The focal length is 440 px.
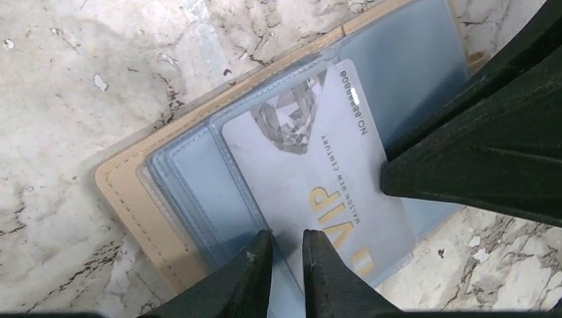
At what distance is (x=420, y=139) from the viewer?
16.5cm

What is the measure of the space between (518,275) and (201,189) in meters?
0.202

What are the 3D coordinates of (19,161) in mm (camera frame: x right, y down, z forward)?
(-73, 1, 126)

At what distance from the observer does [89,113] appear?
133 mm

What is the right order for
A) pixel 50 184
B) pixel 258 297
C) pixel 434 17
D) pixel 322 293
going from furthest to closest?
pixel 434 17 → pixel 50 184 → pixel 258 297 → pixel 322 293

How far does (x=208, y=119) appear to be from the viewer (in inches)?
5.60

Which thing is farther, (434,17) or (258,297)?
(434,17)

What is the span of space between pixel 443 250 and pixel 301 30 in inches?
5.00

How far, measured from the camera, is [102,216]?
5.38 inches

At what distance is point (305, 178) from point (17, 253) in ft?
0.297

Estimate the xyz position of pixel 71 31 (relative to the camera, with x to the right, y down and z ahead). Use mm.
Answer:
(-59, -36, 129)

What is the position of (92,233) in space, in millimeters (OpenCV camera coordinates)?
(-58, 23, 136)

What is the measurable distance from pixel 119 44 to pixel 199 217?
0.188 feet

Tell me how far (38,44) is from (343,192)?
0.350 feet

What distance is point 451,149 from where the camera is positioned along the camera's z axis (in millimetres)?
149

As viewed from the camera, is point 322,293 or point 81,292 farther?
point 81,292

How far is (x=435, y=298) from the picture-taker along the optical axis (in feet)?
0.691

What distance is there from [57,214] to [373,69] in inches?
4.70

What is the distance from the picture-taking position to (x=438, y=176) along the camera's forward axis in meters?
0.155

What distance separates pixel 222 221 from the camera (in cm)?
14.3

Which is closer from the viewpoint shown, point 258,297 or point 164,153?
point 258,297

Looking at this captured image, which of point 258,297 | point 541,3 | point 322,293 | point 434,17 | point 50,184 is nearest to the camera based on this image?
point 322,293

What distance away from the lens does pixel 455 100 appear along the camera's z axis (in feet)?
0.517
